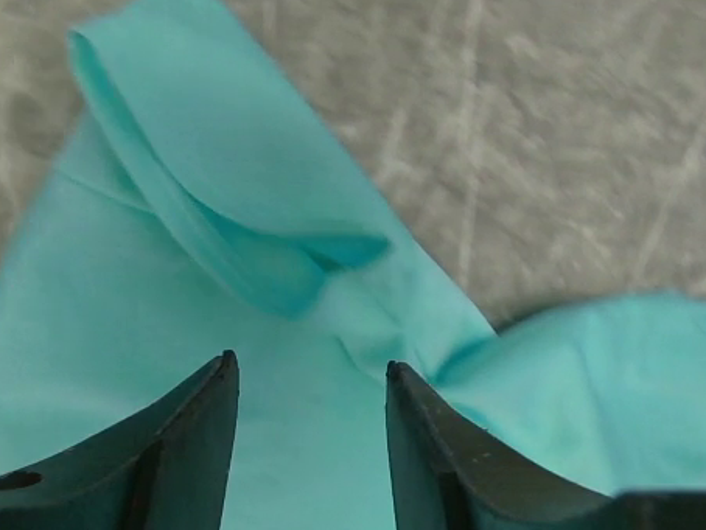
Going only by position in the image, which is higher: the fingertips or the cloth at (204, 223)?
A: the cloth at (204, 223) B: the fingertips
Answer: A
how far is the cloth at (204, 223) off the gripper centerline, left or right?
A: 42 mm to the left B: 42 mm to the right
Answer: A
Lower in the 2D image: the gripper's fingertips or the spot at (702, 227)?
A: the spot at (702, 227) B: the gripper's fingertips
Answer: B
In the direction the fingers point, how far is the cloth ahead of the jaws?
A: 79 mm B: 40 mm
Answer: A
